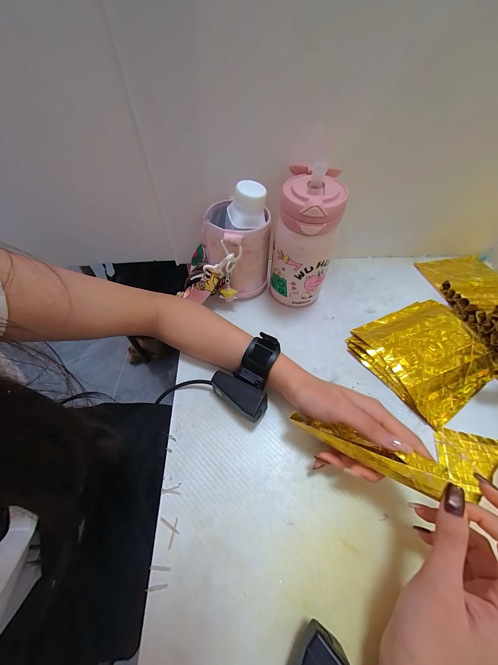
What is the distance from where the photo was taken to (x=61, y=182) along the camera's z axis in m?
0.362

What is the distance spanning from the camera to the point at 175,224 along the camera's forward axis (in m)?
0.414

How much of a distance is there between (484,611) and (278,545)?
0.143 meters

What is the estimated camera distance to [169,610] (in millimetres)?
207

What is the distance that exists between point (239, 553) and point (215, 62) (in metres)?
0.413

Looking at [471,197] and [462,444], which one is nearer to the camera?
[462,444]

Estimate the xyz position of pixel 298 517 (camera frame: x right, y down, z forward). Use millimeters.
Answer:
(49, 181, 243)

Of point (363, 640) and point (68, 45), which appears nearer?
point (363, 640)

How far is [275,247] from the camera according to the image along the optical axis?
33.8 centimetres

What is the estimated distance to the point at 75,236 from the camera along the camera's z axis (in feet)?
1.354

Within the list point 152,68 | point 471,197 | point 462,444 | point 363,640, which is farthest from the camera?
point 471,197

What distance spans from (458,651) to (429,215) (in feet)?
1.595

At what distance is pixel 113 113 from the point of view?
294 millimetres

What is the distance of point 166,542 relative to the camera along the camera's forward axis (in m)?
0.233

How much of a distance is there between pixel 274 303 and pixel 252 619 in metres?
0.358

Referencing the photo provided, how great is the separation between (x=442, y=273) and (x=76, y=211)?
24.92 inches

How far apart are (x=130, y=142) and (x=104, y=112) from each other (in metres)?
0.035

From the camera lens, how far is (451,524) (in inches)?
6.86

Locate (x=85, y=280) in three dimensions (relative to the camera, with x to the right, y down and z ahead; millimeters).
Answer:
(-173, -55, 263)

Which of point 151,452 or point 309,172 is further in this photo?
point 151,452

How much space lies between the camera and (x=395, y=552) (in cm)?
22.8

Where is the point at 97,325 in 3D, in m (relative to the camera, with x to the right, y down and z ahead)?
(-0.167, -0.007, 0.272)

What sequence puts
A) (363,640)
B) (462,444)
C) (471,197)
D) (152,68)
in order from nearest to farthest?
(363,640)
(152,68)
(462,444)
(471,197)
